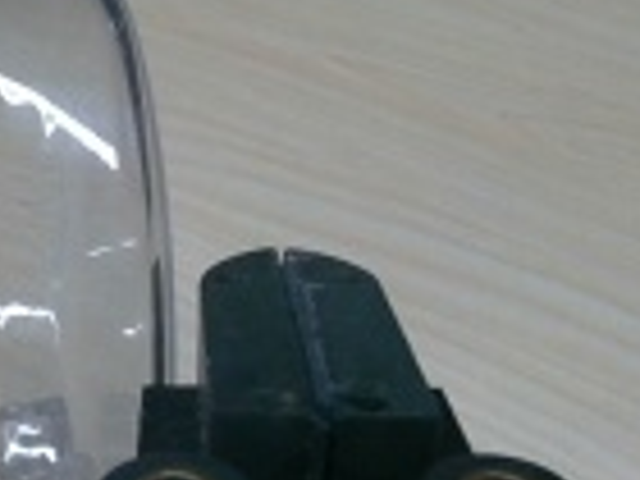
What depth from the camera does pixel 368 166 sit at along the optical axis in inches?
13.88

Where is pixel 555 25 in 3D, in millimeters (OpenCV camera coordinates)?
(91, -85, 409)

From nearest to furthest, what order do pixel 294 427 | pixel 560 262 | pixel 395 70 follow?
pixel 294 427, pixel 560 262, pixel 395 70

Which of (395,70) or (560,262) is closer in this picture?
(560,262)

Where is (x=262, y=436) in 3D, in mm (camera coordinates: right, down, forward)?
(-5, 16, 79)

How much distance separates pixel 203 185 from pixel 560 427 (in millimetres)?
146

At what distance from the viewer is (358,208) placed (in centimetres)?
33.8

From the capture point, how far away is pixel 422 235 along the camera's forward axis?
0.327m

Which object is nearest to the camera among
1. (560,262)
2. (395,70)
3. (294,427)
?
(294,427)

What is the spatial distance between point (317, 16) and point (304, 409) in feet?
1.172

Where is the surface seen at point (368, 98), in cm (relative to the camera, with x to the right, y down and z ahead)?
(1.7, -5.3, 37.9)

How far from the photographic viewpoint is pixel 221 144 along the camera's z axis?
36.4 centimetres

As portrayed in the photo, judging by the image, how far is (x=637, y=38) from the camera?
1.312 feet

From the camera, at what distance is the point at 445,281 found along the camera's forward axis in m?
0.313

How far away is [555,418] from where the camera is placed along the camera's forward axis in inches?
10.86

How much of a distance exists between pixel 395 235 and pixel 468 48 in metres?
0.109

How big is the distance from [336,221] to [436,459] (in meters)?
0.254

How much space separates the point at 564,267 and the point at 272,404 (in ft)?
0.813

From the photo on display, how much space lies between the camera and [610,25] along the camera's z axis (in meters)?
0.407

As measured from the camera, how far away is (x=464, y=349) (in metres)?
0.293

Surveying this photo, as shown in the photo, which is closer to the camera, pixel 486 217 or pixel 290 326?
pixel 290 326

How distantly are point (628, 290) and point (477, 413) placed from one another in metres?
0.066
